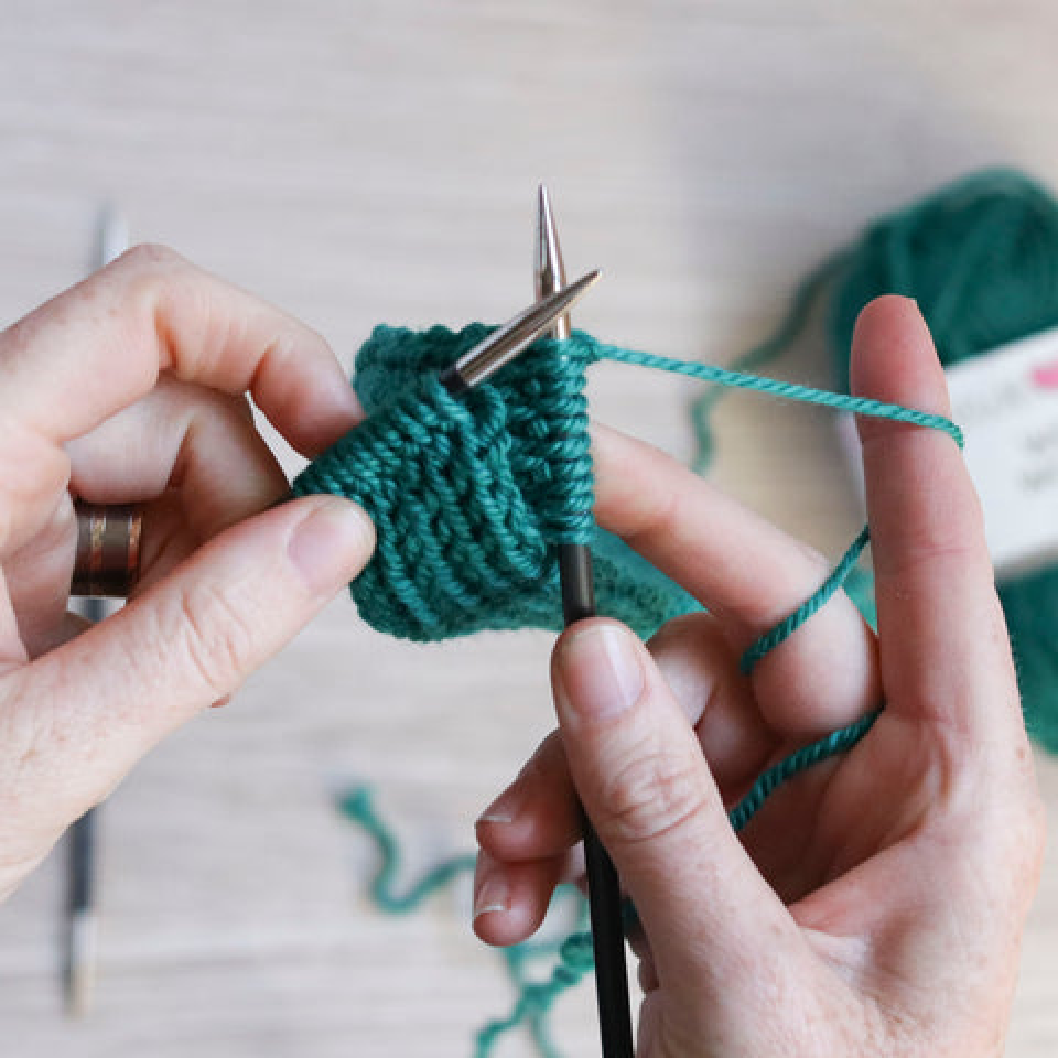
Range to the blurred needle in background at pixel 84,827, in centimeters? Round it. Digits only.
32
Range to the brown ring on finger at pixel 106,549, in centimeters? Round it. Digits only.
28
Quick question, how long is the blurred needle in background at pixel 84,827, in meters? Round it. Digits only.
0.15
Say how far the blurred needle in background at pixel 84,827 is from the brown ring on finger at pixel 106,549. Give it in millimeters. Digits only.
68
